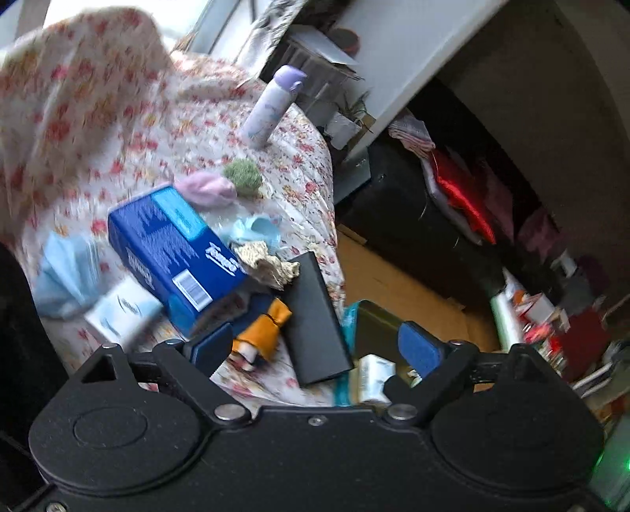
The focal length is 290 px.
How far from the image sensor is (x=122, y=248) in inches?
10.50

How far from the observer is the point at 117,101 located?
348 millimetres

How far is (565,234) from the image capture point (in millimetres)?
2704

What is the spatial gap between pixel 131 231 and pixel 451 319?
1.547 metres

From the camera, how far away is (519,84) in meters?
1.815

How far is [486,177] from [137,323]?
2542mm

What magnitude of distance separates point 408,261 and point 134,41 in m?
1.329

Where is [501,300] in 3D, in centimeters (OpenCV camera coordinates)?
(101.5, 23.8, 138.4)

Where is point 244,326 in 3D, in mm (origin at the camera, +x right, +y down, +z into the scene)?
(-77, 73, 297)

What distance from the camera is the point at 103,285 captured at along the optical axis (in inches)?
9.58

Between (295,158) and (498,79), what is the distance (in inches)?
94.80

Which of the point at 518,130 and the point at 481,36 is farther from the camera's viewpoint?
the point at 518,130

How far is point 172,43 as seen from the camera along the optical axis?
977 millimetres

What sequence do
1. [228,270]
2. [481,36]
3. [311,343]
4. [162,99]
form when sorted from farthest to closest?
[481,36] > [162,99] > [311,343] > [228,270]

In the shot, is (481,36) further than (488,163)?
No

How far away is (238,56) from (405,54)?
2.299 feet

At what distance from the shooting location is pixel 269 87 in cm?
49.3

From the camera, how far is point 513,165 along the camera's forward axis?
229.7 cm

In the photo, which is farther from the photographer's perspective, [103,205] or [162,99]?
[162,99]

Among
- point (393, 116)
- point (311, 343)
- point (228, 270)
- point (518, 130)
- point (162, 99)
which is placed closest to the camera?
point (228, 270)

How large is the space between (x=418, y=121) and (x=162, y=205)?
153.0 cm

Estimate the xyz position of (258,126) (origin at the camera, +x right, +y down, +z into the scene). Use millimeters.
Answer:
(-119, -262, 541)

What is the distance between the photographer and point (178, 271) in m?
0.264
